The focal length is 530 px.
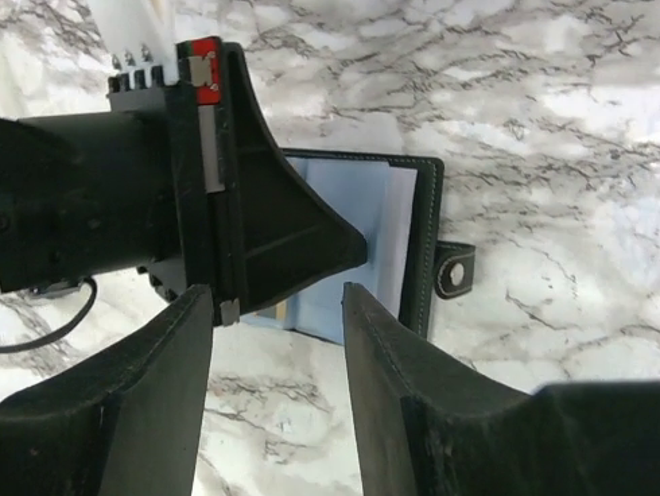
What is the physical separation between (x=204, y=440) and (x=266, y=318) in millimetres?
101

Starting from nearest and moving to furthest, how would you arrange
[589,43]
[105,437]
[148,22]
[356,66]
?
[105,437] < [148,22] < [589,43] < [356,66]

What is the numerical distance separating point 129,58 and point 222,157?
5.0cm

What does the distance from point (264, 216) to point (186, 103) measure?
0.062 metres

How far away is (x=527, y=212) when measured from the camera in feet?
0.832

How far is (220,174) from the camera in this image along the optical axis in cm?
17.5

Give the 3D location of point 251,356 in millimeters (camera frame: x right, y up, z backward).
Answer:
(-48, -66, -322)

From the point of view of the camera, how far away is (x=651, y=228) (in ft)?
0.773

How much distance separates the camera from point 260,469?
32.8 cm

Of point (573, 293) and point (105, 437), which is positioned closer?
point (105, 437)

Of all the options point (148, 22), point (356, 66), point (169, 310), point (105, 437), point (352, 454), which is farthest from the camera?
point (352, 454)

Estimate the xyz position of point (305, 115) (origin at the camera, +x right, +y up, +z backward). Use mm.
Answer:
(-14, 74, -291)

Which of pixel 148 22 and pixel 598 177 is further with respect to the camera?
pixel 598 177

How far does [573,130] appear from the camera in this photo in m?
0.243

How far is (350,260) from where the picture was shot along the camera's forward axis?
24.9 centimetres

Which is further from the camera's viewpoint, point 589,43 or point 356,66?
point 356,66

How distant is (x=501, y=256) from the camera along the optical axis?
26.0cm

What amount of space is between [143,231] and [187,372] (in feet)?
0.254

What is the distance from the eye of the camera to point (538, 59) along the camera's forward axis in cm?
24.4

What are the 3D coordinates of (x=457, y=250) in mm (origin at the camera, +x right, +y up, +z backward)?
(60, -1, -255)

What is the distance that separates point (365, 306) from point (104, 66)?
12.00 inches

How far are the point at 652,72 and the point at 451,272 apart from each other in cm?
12.0

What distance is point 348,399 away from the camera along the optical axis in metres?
0.300
